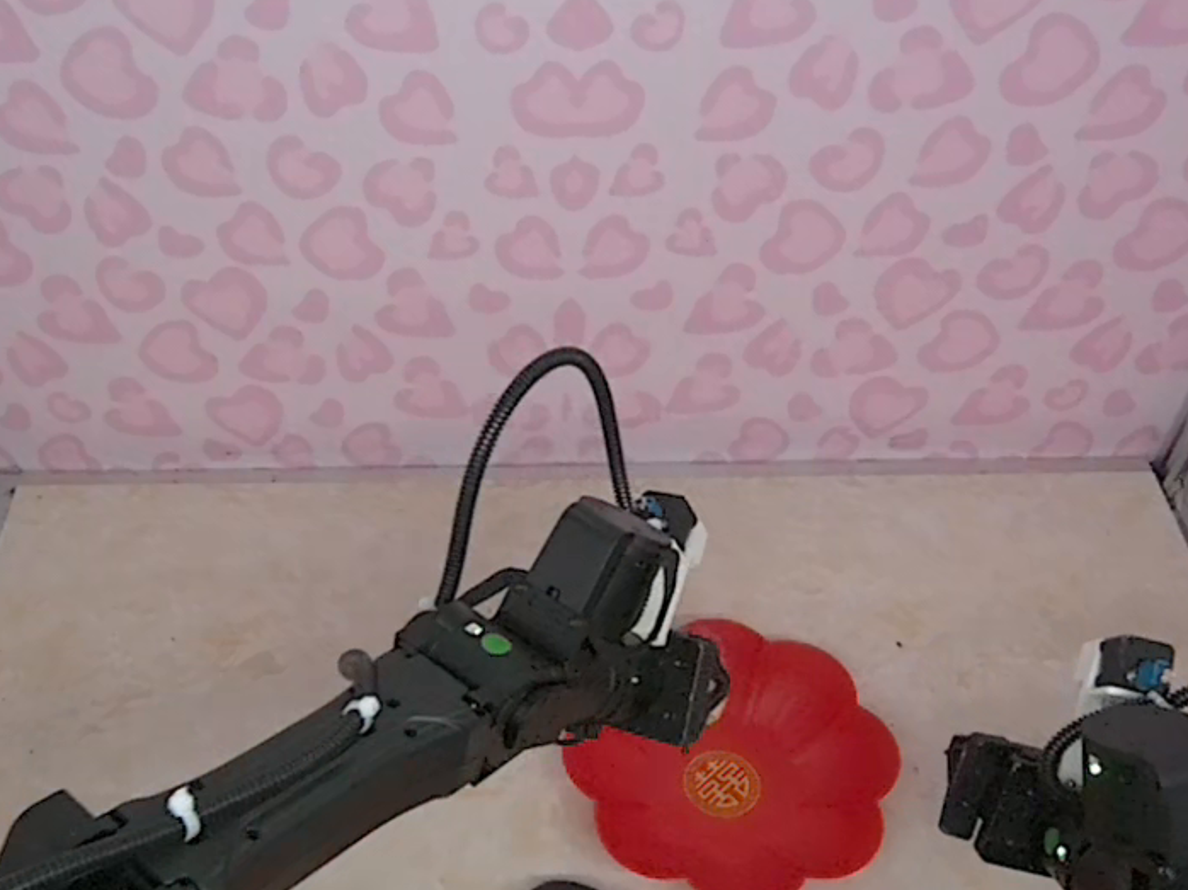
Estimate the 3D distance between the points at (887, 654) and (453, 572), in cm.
55.0
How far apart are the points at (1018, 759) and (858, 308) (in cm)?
53.7
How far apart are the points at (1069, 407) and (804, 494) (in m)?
0.27
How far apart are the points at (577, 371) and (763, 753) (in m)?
0.45
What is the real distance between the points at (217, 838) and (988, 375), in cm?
94.2
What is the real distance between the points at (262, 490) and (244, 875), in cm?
77.2
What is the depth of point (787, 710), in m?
1.05
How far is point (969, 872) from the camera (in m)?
0.97
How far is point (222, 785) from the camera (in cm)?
52.9
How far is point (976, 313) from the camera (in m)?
1.14
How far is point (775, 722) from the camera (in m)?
1.05
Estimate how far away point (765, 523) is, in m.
1.20
